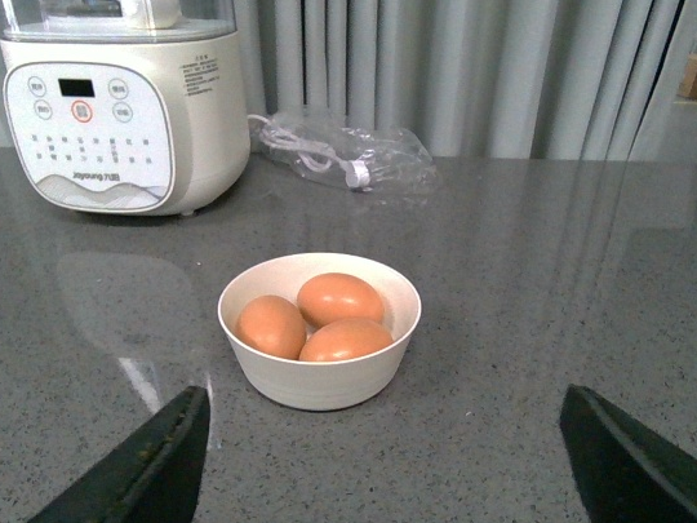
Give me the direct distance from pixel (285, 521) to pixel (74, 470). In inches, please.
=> 4.4 inches
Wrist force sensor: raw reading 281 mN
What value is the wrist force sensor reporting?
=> The wrist force sensor is reporting 281 mN.
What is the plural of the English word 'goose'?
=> Geese
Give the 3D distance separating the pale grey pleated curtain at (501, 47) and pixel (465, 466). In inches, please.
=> 23.2 inches
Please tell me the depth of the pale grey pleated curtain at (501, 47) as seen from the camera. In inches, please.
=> 26.9 inches
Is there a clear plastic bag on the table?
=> Yes, there is.
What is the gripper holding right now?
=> Nothing, it's empty.
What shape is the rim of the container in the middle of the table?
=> The rim is round.
